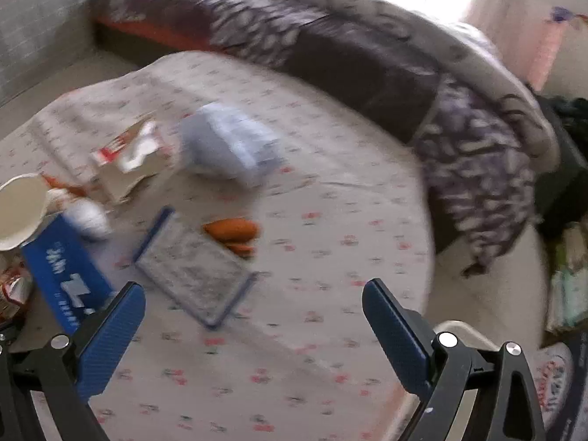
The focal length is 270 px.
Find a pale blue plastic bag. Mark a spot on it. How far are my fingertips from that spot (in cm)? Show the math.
Where the fingertips would meet: pixel (256, 284), depth ≈ 12.9 cm
Pale blue plastic bag: pixel (229, 147), depth ≈ 21.9 cm
Ahead = object depth − fingertip depth = 21.9 − 12.9 = 9.0 cm
Right of the fingertips ≈ -2.1 cm
Down from the fingertips ≈ -8.8 cm
Straight-line distance = √(ahead² + right² + down²) = √(9.0² + (-2.1)² + (-8.8)²) = 12.8 cm
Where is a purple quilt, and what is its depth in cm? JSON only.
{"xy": [348, 50], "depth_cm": 37.8}
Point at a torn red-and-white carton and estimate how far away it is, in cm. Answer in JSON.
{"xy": [132, 164], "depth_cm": 24.6}
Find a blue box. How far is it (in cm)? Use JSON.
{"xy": [66, 274], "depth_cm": 17.1}
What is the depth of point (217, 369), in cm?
18.2
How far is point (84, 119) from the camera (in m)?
0.320
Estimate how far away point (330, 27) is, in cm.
40.8
